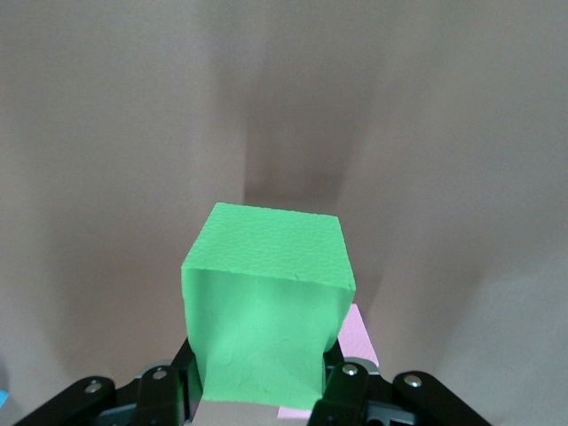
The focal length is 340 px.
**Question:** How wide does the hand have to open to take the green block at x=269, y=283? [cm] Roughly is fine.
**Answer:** Just about 6 centimetres.

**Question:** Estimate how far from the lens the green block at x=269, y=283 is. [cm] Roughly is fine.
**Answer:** It's roughly 11 centimetres from the lens.

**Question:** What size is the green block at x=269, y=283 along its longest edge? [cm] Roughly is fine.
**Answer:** Somewhere around 8 centimetres.

